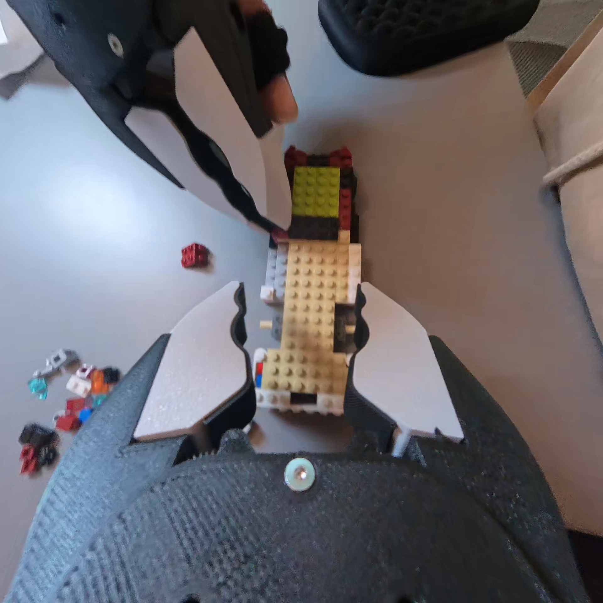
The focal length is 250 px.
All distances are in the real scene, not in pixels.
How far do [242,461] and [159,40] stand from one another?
0.487 feet

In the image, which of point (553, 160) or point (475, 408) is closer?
point (475, 408)

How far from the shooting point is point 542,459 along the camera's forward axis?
154 mm

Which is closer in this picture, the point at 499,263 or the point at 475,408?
the point at 475,408

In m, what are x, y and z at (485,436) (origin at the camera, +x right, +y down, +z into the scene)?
(0.044, 0.032, 0.061)

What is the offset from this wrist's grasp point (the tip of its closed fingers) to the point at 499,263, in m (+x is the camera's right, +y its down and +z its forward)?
(0.143, -0.019, 0.037)

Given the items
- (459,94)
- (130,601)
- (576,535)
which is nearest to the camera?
(130,601)

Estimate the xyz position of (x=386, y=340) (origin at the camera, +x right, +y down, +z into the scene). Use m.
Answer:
(0.030, 0.014, 0.089)

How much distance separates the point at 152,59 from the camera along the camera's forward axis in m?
0.120

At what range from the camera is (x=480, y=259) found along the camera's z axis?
18.3 cm

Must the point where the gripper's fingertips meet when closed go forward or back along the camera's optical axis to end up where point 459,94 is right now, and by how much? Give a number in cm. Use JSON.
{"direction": "forward", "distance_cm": 7.0}

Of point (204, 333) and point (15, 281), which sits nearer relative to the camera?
point (204, 333)

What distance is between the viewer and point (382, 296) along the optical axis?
113 mm

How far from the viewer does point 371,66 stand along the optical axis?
0.216 m

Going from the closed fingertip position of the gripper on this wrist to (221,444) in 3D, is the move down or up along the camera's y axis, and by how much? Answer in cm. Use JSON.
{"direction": "down", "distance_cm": 4.1}

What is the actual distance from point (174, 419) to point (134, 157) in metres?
0.241

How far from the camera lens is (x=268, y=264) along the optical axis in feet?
0.592

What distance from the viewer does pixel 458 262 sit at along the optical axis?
7.22 inches

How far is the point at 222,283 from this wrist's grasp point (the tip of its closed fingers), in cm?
7.3

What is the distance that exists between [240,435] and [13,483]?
219 mm

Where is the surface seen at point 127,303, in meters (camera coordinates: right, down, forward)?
(-0.128, 0.001, 0.187)

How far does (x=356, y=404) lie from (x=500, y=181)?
0.222 m

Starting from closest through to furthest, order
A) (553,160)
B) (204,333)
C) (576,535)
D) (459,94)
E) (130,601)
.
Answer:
(130,601) → (204,333) → (576,535) → (553,160) → (459,94)

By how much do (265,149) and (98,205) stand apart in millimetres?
172

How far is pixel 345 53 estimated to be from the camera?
221 mm

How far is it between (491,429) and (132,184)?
10.62 inches

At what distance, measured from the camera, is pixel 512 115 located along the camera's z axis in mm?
208
